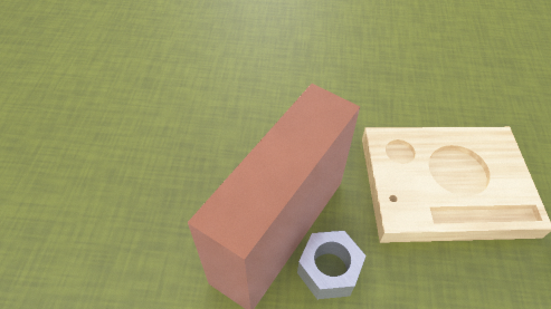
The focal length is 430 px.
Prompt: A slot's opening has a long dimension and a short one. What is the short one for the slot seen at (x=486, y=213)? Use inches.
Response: 0.5 inches

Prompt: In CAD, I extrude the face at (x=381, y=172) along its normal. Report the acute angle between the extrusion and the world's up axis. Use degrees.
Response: 0 degrees

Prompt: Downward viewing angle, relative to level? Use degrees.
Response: 54 degrees

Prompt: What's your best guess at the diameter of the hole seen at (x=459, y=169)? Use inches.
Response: 1.9 inches

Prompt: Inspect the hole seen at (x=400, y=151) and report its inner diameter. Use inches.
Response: 0.9 inches

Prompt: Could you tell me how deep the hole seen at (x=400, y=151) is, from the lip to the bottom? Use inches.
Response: 0.2 inches

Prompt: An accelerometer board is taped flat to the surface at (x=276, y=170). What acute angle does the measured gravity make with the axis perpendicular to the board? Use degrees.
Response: 0 degrees

